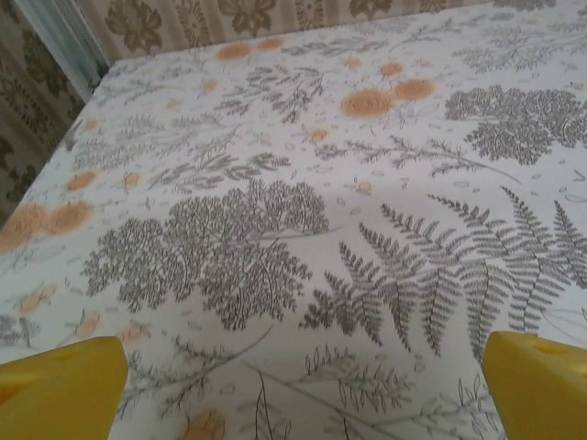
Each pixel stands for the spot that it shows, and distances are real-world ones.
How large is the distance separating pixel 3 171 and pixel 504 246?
0.432 metres

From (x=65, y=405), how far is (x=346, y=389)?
0.377 ft

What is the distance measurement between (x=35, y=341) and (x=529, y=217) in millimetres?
284

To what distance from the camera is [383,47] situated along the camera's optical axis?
34.4 centimetres

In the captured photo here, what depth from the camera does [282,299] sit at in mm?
189

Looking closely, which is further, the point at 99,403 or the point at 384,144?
the point at 384,144

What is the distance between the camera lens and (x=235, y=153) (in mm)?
274

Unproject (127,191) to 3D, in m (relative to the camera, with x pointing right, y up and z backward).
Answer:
(-0.126, 0.022, -0.266)

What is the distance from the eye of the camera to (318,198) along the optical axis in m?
0.231

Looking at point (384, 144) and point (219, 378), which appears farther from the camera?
point (384, 144)

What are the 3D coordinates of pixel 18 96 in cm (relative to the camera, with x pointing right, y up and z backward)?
(-29.1, 13.0, -37.1)

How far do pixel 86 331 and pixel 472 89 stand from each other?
315mm

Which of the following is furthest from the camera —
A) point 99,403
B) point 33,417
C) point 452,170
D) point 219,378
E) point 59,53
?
point 59,53

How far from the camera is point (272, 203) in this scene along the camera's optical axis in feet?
0.769

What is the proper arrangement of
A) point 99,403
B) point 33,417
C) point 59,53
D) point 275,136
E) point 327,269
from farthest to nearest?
point 59,53, point 275,136, point 327,269, point 99,403, point 33,417

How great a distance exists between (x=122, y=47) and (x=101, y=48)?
0.026 m

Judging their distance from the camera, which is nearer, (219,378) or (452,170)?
(219,378)

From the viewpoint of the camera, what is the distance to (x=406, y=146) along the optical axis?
250mm

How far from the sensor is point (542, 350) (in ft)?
0.252

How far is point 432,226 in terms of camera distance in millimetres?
204

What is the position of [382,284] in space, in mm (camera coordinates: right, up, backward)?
(45, -33, -186)

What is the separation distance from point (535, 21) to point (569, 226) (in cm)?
24.9

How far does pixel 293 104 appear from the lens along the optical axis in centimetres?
30.5
